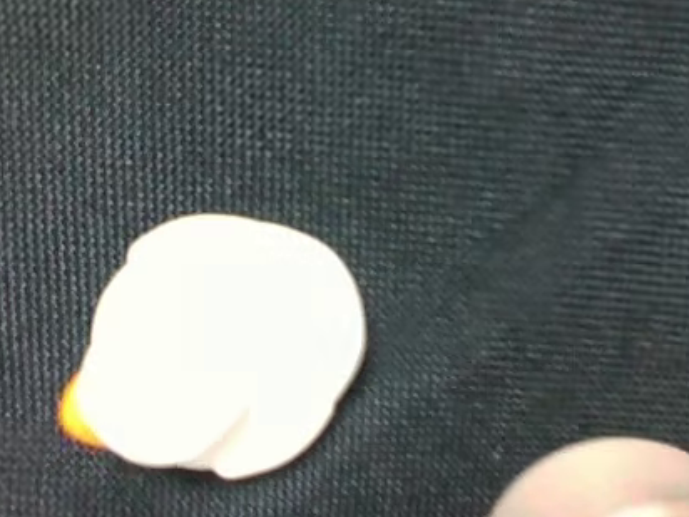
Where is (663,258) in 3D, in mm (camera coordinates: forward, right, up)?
(197, 60, 0)

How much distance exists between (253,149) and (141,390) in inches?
1.96

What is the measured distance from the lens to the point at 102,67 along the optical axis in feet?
0.607

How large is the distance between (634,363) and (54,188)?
0.379 feet

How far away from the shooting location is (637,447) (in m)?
0.193

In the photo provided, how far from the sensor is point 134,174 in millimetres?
189

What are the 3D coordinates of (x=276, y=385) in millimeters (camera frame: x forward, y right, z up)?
(177, -12, -22)

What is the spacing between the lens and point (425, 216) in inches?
7.62

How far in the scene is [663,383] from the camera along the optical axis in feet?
0.658

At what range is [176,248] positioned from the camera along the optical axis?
0.576 feet

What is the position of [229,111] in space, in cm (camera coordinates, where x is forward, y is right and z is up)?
(18.8, -2.1, 2.7)

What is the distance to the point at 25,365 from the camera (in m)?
0.193

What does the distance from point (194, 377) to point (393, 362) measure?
0.043m

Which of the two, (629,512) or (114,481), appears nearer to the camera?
(629,512)

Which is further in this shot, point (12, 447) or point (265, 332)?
point (12, 447)

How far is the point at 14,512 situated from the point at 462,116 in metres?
0.114

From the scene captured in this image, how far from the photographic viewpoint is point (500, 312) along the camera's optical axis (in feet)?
0.645

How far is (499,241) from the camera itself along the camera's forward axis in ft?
0.638

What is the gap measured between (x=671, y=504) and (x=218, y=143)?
100 millimetres

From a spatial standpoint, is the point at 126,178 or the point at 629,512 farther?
the point at 126,178
